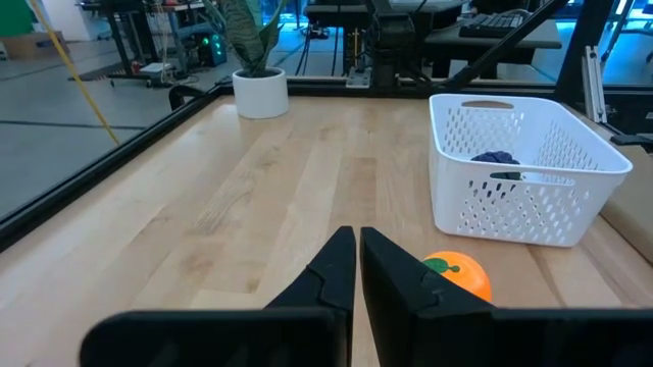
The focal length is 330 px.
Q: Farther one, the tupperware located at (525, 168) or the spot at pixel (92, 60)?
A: The spot at pixel (92, 60)
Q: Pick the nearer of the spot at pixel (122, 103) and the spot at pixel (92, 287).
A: The spot at pixel (92, 287)
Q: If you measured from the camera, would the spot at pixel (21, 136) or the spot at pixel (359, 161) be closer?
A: The spot at pixel (359, 161)
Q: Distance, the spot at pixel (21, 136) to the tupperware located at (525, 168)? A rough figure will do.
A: 348 cm
